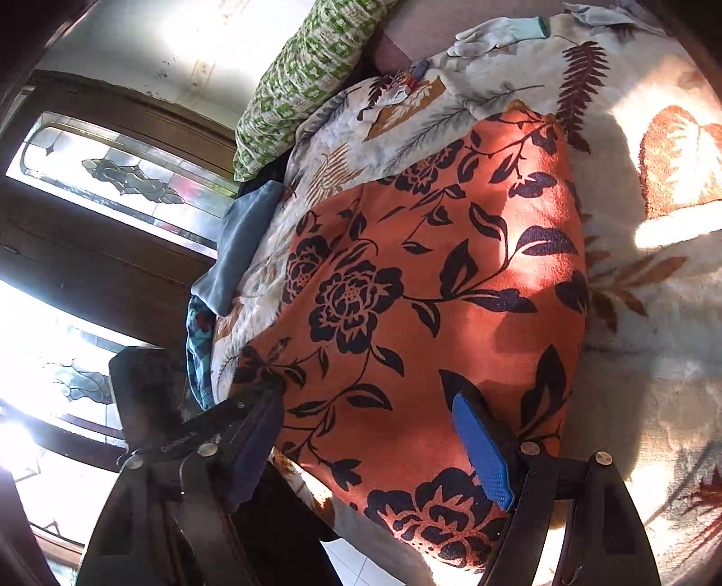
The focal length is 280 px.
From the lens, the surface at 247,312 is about 47.3cm away.
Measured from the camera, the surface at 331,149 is 46.7cm away.
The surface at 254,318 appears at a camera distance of 43.5cm.
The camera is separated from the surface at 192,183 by 93.7cm.
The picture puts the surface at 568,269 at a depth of 9.8cm.
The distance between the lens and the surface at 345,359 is 17.5cm.
